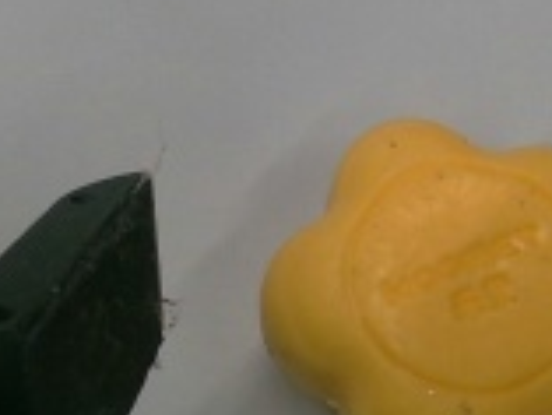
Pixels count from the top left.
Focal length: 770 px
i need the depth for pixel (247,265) Pixel (247,265) sits about 15.8 centimeters away.
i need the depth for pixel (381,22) Pixel (381,22) sits about 18.1 centimeters away.
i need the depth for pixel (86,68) Pixel (86,68) sits about 18.0 centimeters away.
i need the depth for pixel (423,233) Pixel (423,233) sits about 12.3 centimeters away.
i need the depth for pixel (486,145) Pixel (486,145) sits about 16.6 centimeters away.
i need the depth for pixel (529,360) Pixel (529,360) sits about 11.4 centimeters away.
